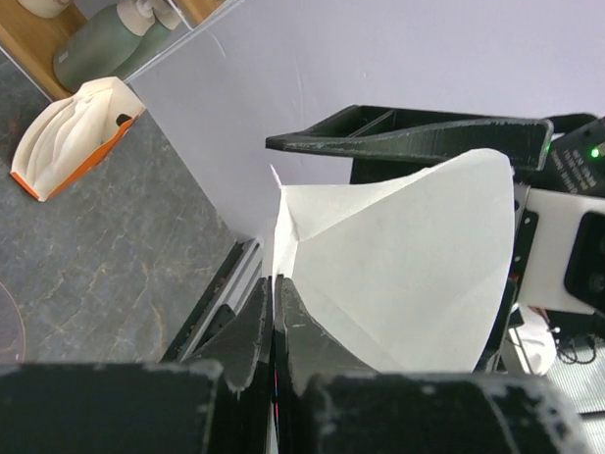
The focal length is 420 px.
Q1. what is distance of pixel [561, 137] to the camera
Use cm. Digits only.
A1. 25.8

Q2. How much distance lies between pixel [582, 146] and pixel [529, 130], point to point in cm? Digits only.
A2. 8.8

Q3. distance from camera to pixel [582, 146] in cm? Digits only.
A3. 25.1

Q4. Tell me the distance from the camera to pixel [380, 170]. Use cm. Digits only.
A4. 24.1

